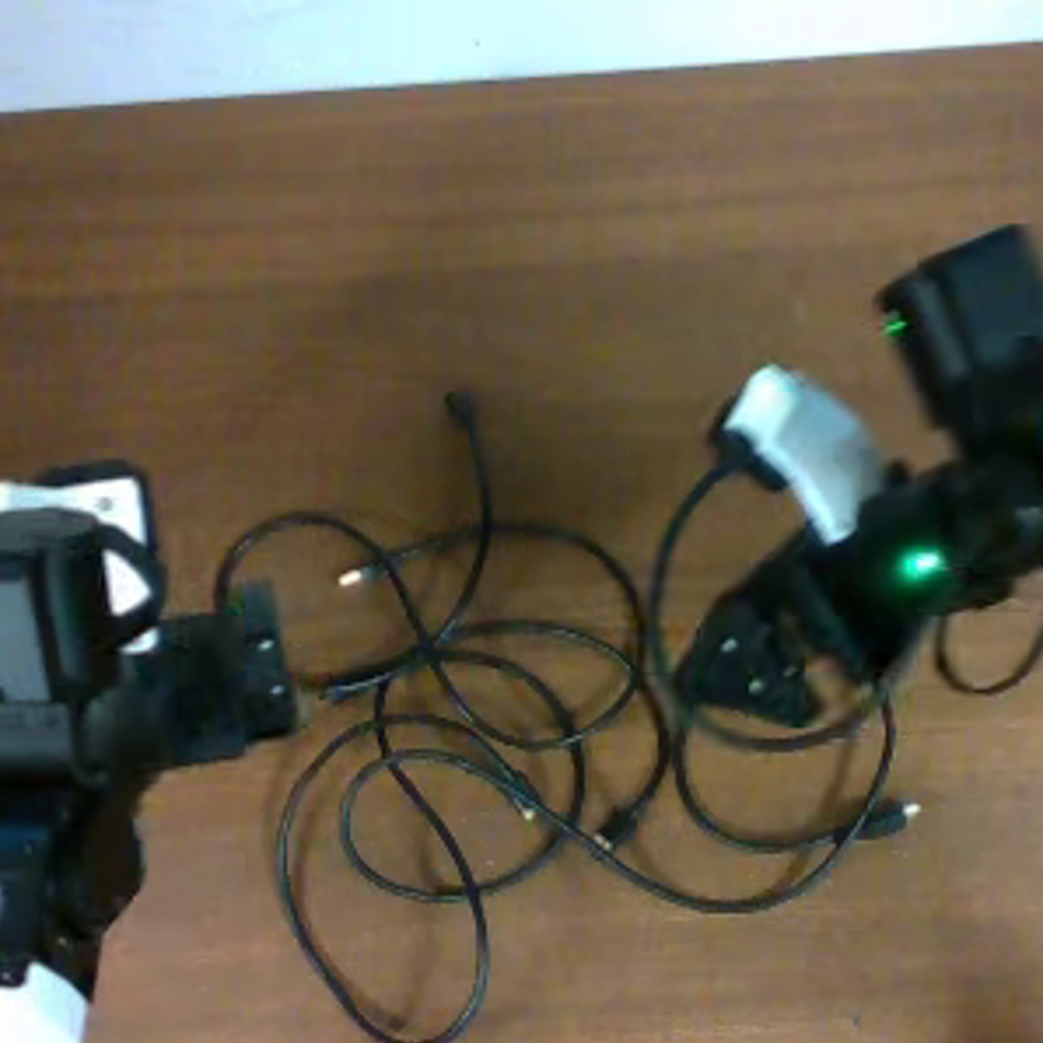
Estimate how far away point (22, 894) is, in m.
0.484
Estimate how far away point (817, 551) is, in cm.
65.4
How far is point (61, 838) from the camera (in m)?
0.497
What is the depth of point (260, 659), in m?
0.684
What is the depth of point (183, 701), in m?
0.665
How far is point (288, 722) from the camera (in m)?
0.694
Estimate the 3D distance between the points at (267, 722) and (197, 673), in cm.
4.4
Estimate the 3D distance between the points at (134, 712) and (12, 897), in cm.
13.8
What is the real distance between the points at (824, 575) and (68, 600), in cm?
29.1
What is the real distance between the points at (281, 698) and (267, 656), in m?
0.020
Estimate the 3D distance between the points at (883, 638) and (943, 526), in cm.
5.6
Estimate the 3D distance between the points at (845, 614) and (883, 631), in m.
0.023
